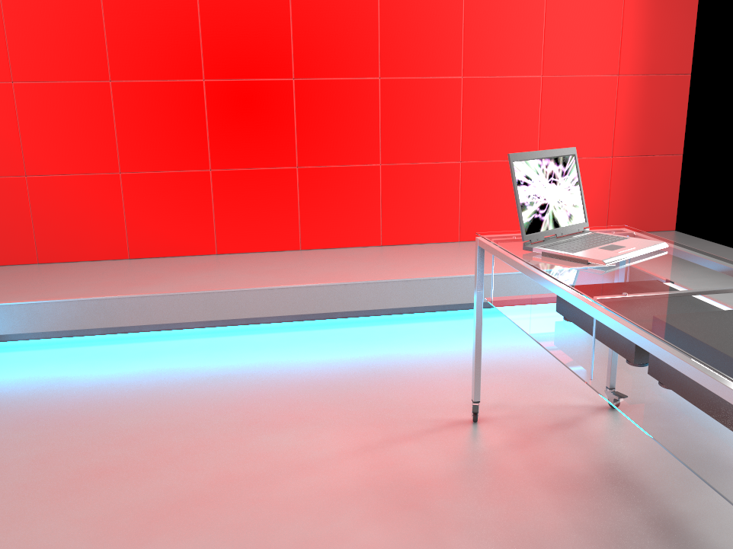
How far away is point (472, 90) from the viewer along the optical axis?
13.3ft

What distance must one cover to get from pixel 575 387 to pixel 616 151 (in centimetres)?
214

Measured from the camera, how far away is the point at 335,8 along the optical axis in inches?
149

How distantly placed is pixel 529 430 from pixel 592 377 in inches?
32.1

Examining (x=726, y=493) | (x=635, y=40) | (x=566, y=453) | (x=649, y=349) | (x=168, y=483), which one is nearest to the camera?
(x=726, y=493)

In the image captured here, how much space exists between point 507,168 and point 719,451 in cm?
309

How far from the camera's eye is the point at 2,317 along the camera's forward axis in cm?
312

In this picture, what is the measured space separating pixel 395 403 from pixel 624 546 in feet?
3.37

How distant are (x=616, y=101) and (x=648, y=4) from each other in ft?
1.94

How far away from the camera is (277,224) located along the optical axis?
404cm

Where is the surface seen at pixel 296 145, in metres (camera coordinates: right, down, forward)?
(-0.41, -0.75, 3.94)

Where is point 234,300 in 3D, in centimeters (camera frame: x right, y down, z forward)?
(-64, 13, 329)

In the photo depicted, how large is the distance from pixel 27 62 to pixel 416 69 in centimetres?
213

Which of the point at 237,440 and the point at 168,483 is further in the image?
the point at 237,440

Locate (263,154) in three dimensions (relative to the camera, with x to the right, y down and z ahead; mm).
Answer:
(-599, -699, 3920)

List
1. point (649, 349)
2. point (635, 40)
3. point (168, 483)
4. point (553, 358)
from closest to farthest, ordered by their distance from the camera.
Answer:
1. point (649, 349)
2. point (168, 483)
3. point (553, 358)
4. point (635, 40)

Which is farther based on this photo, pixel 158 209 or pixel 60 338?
pixel 158 209

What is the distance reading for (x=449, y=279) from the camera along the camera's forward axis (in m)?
3.46

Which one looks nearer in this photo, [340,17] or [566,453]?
[566,453]

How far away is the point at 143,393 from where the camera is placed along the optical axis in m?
2.73

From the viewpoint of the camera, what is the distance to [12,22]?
3537 mm

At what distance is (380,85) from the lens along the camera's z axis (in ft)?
12.9

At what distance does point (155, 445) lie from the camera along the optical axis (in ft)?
7.57
